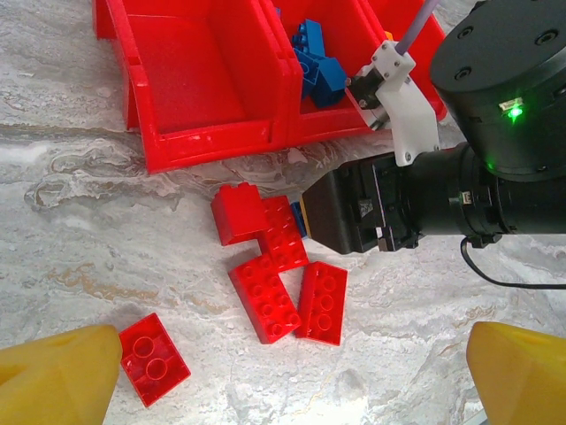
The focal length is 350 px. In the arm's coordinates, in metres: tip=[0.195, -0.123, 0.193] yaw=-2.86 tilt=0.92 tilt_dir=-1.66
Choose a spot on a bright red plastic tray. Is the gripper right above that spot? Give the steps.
Bright red plastic tray: at (213, 73)
Going straight down, the gripper lands at: (182, 351)
Error right in the image ~ -0.001 m
Error up in the image ~ 0.252 m
Image right, in the arm's axes = (cos(yaw), sin(yaw)) = (cos(-2.86), sin(-2.86)) = (-0.961, -0.278)
Image up, in the arm's axes = (-sin(yaw), cos(yaw)) = (0.278, -0.961)
Move = error right * image right + error up * image up = -0.001 * (-0.961, -0.278) + 0.252 * (0.278, -0.961) = (0.071, -0.242) m
Goal = tip + move = (0.195, -0.123) + (0.071, -0.242) = (0.266, -0.365) m
Length of the move = sqrt(0.071**2 + (-0.242)**2) = 0.252 m
Lined up (within 0.02 m)? 0.252 >= 0.02, so no
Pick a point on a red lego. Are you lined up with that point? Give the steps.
Red lego: at (154, 367)
Going straight down, the gripper lands at: (182, 351)
Error right in the image ~ -0.020 m
Error up in the image ~ -0.010 m
Image right, in the arm's axes = (cos(yaw), sin(yaw)) = (cos(-2.86), sin(-2.86)) = (-0.961, -0.278)
Image up, in the arm's axes = (-sin(yaw), cos(yaw)) = (0.278, -0.961)
Move = error right * image right + error up * image up = -0.020 * (-0.961, -0.278) + (-0.010) * (0.278, -0.961) = (0.016, 0.015) m
Goal = tip + move = (0.195, -0.123) + (0.016, 0.015) = (0.211, -0.108) m
Length of the move = sqrt(0.016**2 + 0.015**2) = 0.022 m
Lined up (within 0.02 m)? 0.022 >= 0.02, so no
